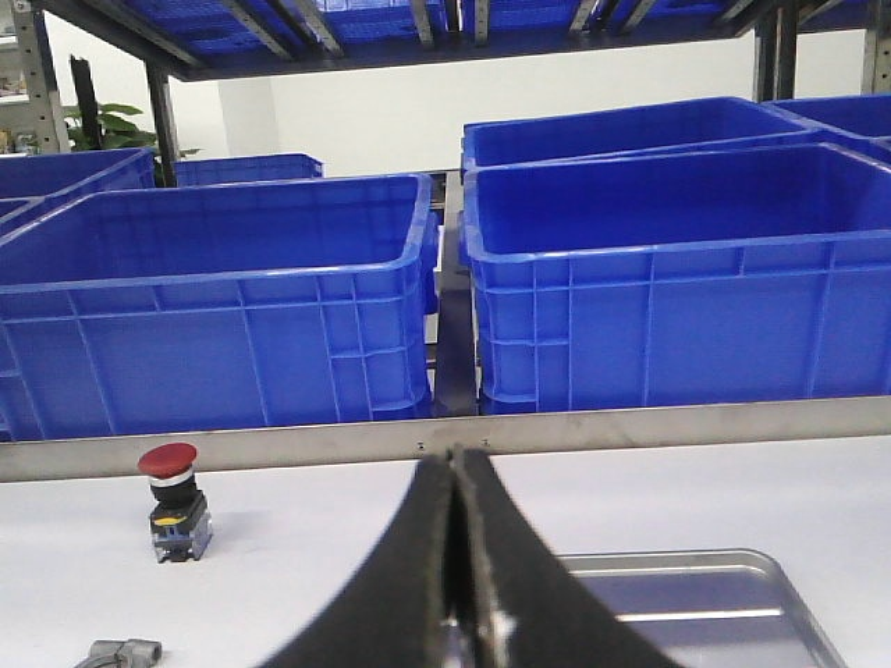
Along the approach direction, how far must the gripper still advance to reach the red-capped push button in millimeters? Approx. 308 mm
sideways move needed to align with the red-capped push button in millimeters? Left 191 mm
